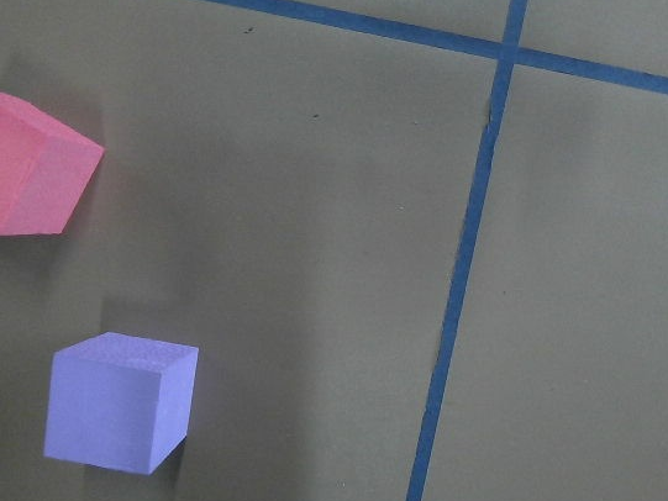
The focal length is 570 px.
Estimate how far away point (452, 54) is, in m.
0.35
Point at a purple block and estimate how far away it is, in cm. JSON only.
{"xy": [117, 401], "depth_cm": 31.3}
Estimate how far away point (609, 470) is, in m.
0.38
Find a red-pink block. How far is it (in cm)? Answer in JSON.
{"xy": [37, 164], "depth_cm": 30.3}
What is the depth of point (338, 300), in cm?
36.7
